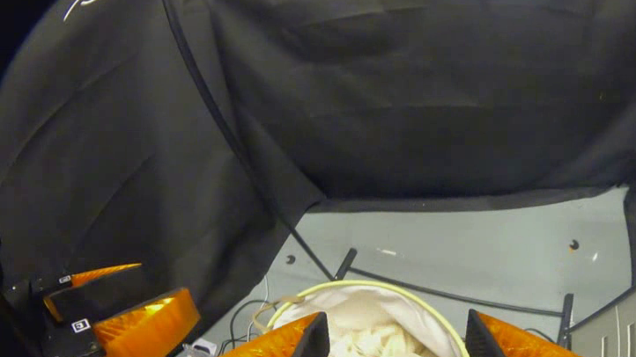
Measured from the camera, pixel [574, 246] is 27.2 in away.
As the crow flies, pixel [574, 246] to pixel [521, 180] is 15.1 in.
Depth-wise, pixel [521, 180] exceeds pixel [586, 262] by 11.5 in.
